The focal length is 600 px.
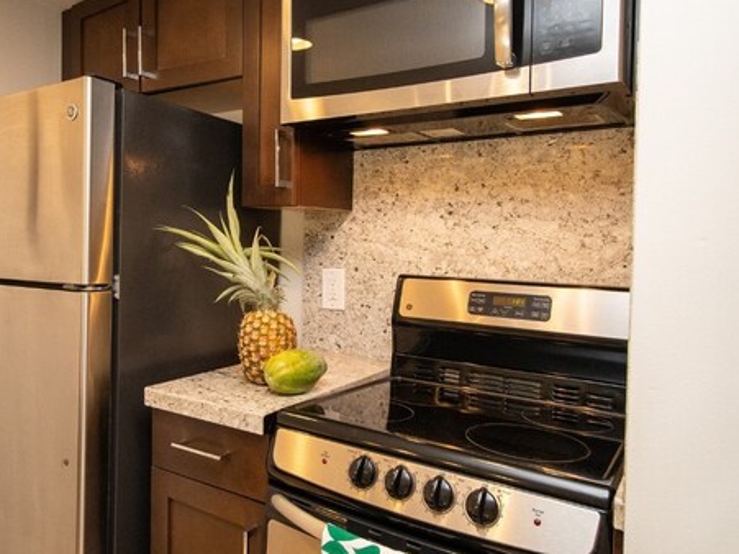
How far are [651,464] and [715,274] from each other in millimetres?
288

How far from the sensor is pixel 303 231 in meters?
2.04

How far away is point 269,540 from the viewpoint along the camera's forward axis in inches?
50.9

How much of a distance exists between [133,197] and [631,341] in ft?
3.87

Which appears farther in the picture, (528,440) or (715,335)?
(528,440)

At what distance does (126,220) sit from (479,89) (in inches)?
35.6

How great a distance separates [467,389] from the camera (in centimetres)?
164

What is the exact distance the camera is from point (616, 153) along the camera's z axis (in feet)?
5.15

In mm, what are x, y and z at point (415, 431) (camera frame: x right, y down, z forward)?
(89, 312, 1240)

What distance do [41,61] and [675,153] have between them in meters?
2.21

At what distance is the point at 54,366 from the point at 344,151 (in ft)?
3.42

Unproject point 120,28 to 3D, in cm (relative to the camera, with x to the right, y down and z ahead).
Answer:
(-87, -86, 200)

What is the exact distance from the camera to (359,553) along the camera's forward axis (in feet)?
3.64

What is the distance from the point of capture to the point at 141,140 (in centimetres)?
151

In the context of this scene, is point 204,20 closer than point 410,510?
No

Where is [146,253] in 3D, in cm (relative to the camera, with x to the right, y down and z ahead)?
(-59, -6, 154)

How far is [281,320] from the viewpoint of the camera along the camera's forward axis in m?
1.61

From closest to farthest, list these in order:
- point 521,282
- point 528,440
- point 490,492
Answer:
1. point 490,492
2. point 528,440
3. point 521,282

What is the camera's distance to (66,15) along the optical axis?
220 cm

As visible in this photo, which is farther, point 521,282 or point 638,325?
point 521,282

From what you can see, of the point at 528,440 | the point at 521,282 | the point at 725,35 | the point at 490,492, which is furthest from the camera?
the point at 521,282

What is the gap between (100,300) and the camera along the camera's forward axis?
145 centimetres

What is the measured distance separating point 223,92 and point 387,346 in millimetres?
1069
